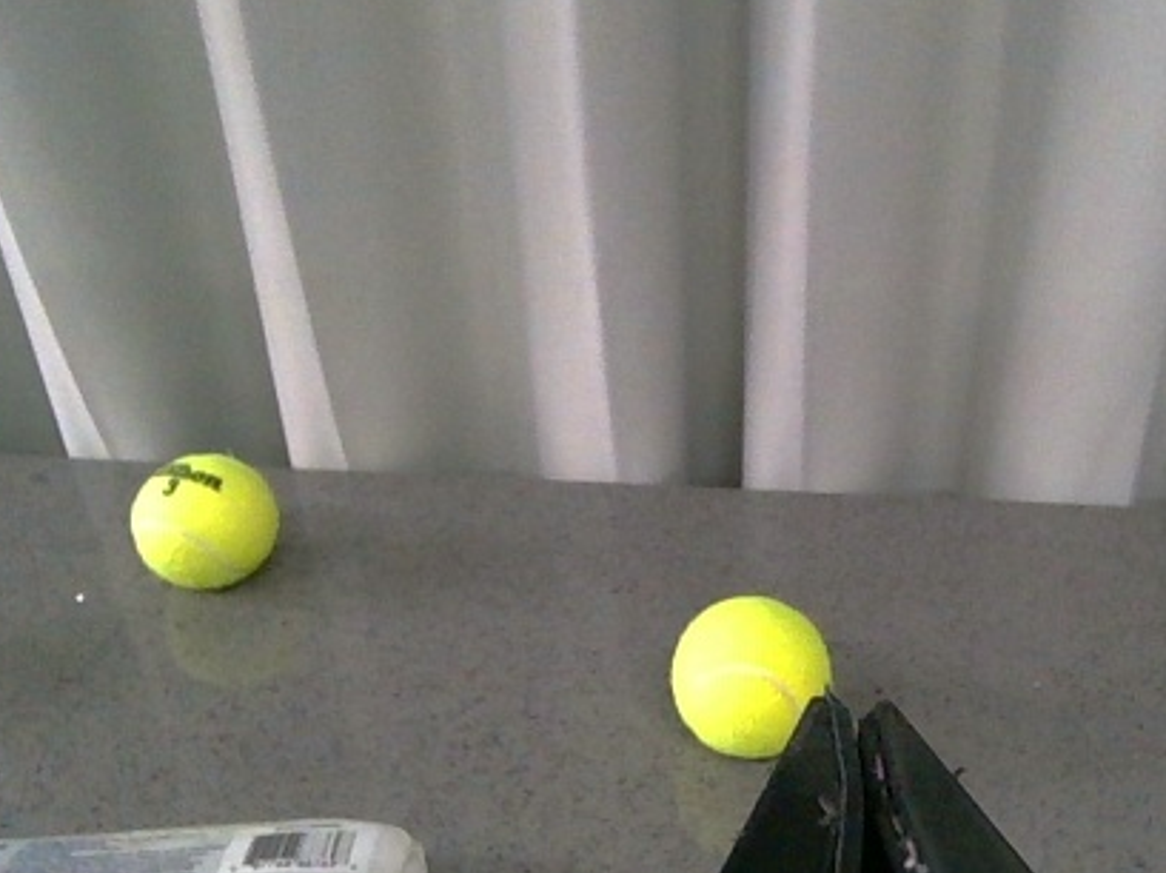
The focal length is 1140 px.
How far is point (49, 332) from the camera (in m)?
0.658
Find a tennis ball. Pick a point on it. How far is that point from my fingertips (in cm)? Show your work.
Where the fingertips would meet: at (823, 731), depth ≈ 10.0 cm
Tennis ball: at (748, 669), depth ≈ 46.0 cm
Forward = object depth − fingertip depth = 46.0 − 10.0 = 36.0 cm
Right of the fingertips ≈ -0.2 cm
Down from the fingertips ≈ 5.5 cm
Total distance = √(forward² + right² + down²) = √(36.0² + (-0.2)² + 5.5²) = 36.4 cm
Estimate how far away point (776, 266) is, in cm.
61.7
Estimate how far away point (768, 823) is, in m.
0.081
